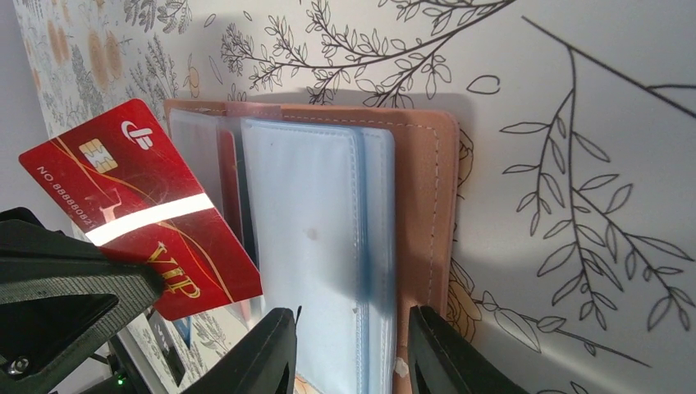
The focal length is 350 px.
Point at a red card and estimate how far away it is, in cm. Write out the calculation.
Pixel: (139, 205)
Endpoints: (77, 125), (204, 311)
Span in the image = sqrt((204 - 77)^2 + (311 - 125)^2) = 225 px
Physical span: about 8.5 cm
Distance from the camera = focal length * physical span / span in the image = 350 * 8.5 / 225 = 13.2 cm
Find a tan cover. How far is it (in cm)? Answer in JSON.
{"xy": [423, 213], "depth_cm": 8.5}
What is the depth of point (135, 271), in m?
0.14
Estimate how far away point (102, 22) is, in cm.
23.2
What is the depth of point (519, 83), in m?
0.07
